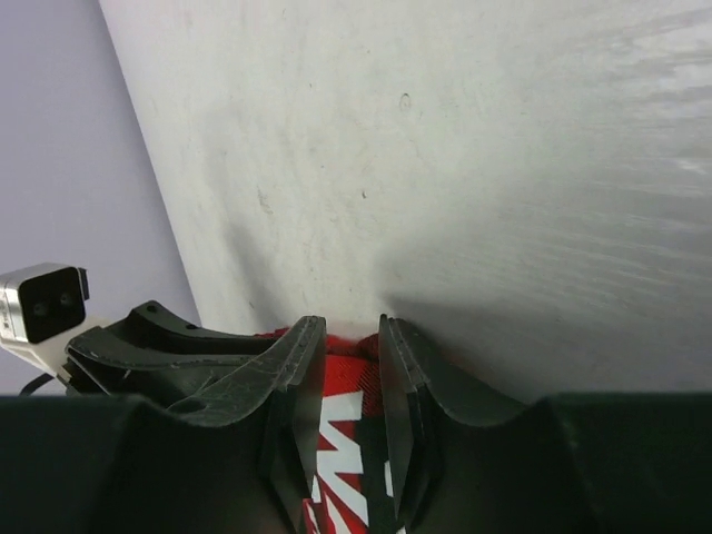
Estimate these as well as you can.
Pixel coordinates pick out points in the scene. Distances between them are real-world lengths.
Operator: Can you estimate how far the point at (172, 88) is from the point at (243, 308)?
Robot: 7 in.
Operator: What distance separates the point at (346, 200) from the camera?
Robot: 6 in.
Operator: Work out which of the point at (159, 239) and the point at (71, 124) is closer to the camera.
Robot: The point at (71, 124).
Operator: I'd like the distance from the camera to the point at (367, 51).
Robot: 4 in.
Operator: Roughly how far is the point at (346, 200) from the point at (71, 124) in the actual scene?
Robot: 25 in.
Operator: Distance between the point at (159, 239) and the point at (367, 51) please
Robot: 26 in.
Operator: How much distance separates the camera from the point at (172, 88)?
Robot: 13 in.
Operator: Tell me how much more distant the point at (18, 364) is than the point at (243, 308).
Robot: 11 in.
